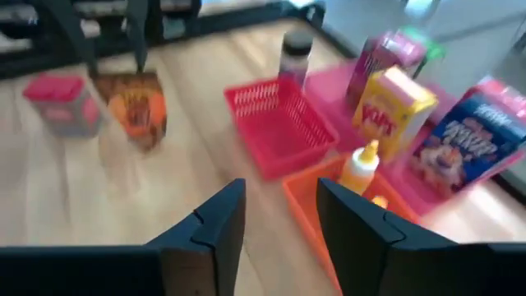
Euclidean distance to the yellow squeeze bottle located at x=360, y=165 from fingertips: 0.19 m
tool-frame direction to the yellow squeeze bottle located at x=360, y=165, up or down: down
